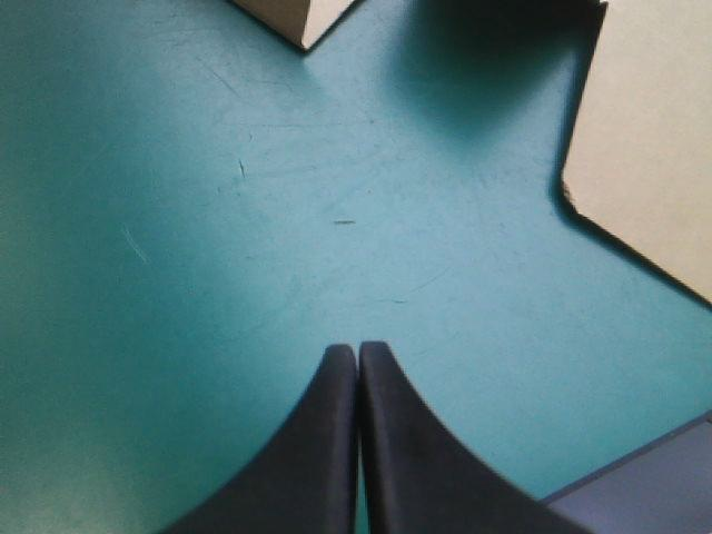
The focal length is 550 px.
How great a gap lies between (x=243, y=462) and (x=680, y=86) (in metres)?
0.263

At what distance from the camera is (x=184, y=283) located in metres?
0.220

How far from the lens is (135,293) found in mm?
218

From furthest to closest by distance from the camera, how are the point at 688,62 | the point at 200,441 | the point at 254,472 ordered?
the point at 688,62 > the point at 200,441 > the point at 254,472

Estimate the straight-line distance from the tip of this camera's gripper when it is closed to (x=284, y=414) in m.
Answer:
0.096

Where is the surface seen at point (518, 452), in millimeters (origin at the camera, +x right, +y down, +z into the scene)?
(62, 79, 207)

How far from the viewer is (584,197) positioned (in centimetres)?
24.6

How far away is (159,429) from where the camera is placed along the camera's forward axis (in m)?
0.201

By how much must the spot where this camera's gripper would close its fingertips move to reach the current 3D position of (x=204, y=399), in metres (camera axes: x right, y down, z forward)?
(-0.056, 0.028, 0.085)

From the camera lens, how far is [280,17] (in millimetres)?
261

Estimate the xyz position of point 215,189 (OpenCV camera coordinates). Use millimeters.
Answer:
(-58, -21, 235)

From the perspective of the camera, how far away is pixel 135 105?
0.247 m

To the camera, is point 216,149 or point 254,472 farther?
point 216,149

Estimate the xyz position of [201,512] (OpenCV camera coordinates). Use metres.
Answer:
(-0.017, 0.031, 0.062)

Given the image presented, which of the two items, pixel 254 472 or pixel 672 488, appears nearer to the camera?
pixel 254 472

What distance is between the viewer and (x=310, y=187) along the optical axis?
0.239 m

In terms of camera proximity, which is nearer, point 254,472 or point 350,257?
point 254,472

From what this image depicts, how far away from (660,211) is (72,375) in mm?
251

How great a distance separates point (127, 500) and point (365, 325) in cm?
10.4

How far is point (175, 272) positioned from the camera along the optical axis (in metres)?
0.222

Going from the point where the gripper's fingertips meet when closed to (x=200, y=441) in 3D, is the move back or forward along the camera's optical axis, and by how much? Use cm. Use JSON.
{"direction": "forward", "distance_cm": 8.0}

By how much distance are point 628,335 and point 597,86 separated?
12.1 cm

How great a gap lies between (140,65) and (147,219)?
0.077 metres

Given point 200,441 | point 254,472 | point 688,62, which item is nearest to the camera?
point 254,472

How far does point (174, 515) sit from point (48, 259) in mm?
109

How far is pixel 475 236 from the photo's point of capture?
236 millimetres

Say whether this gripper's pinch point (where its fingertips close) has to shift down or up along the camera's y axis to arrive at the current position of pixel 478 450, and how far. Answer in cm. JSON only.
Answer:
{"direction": "down", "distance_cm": 4.7}
